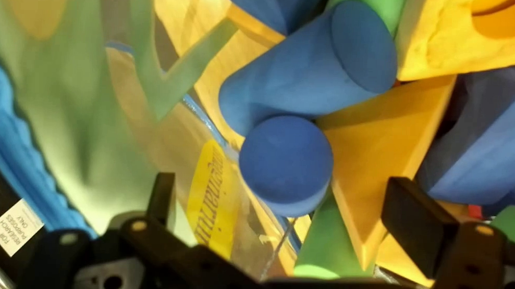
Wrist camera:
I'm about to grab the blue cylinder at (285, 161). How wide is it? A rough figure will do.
That'd be about 44 mm.
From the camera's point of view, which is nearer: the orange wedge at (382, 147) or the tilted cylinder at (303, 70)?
the tilted cylinder
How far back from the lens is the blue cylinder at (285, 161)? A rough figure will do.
172 mm, roughly.
